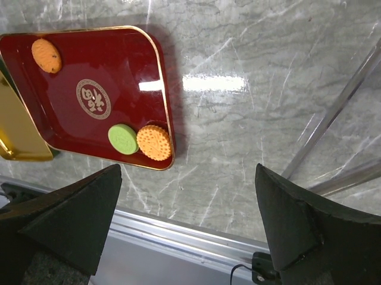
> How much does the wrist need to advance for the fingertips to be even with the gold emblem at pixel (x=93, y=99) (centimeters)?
15.3 cm
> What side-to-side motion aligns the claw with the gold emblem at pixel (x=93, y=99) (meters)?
left by 0.127 m
